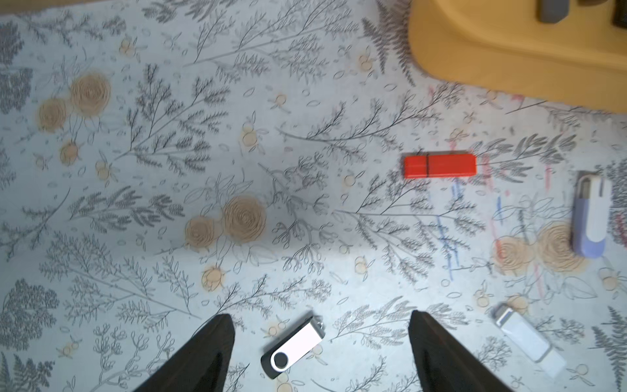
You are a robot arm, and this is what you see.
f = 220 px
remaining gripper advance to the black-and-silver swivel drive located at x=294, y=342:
47 mm
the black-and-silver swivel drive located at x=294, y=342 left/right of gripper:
left
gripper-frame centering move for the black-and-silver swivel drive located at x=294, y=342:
19 mm left / 90 mm down
